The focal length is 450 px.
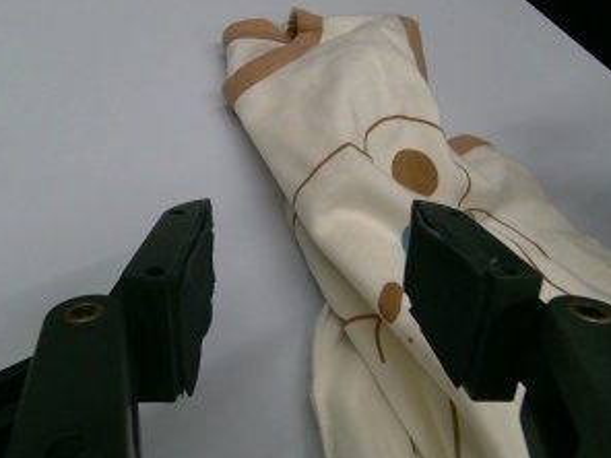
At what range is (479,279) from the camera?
0.077 metres

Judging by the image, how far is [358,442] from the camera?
0.451ft

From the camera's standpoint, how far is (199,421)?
0.410 ft

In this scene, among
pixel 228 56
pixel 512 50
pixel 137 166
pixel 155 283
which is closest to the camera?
pixel 155 283

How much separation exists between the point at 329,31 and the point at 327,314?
12.9 centimetres

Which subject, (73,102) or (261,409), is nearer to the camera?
(261,409)

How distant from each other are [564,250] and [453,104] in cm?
10.1

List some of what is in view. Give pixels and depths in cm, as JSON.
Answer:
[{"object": "cream bodysuit", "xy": [360, 157], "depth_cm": 15.6}]

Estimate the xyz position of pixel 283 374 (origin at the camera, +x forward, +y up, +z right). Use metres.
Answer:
(0.141, -0.046, -0.007)

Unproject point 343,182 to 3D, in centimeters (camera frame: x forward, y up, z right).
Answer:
(15.5, 1.6, 1.3)

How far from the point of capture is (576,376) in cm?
6.1

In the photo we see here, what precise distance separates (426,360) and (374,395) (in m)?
0.033

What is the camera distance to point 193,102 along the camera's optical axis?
0.634 ft

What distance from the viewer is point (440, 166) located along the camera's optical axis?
0.188 meters

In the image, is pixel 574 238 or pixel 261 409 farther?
pixel 574 238

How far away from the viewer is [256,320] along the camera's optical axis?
0.148m

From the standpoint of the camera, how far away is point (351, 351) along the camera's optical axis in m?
0.153
